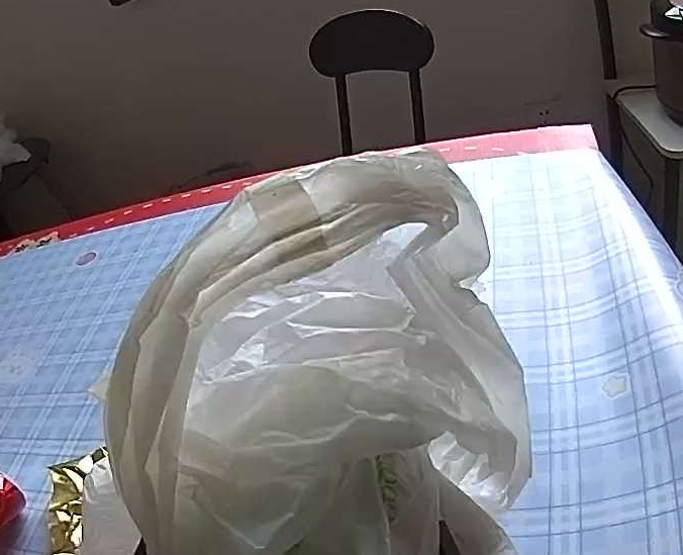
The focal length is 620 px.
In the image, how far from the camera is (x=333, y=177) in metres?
0.111

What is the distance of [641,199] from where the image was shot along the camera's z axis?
4.569ft

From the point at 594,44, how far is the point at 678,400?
50.17 inches

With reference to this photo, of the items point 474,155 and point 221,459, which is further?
point 474,155

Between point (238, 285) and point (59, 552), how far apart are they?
32.3 centimetres

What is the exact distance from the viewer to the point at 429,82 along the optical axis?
140.2cm

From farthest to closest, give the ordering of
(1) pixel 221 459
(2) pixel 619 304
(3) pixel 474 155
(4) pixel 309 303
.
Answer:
(3) pixel 474 155
(2) pixel 619 304
(4) pixel 309 303
(1) pixel 221 459

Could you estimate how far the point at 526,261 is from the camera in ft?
1.466

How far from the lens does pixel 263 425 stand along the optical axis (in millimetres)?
85

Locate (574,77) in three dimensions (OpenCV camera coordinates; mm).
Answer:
(559, -494, 1374)

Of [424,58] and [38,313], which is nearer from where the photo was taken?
[38,313]

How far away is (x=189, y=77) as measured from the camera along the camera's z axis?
1393 mm

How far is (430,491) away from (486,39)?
55.46 inches

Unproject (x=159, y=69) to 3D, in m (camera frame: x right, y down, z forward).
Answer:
(-0.418, -0.505, 1.377)

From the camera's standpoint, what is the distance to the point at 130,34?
4.344ft

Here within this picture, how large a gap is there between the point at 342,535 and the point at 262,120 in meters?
1.455

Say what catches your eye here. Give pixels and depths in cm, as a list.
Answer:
- crumpled white plastic bag [315, 470]: 8.3 cm

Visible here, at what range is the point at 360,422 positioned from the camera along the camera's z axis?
0.281 feet
